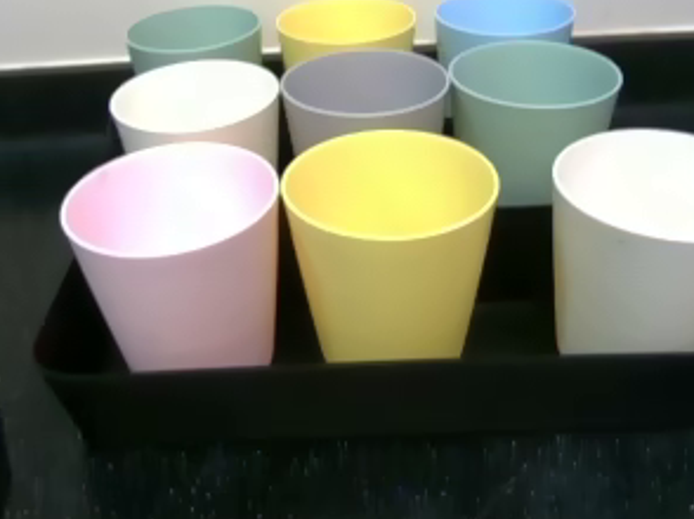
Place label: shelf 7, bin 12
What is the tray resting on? A dark, speckled surface
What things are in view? There are pink, yellow, white, grey, green and blue cups, and a black tray holding them.
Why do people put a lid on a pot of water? A lid keeps heat in, so the water boils faster.
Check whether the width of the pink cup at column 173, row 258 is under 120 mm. yes
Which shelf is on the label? The label says shelf 7.
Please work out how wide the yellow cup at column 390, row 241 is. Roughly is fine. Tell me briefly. roughly 66 mm
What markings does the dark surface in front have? It has small, pale specks and streaks scattered over it.
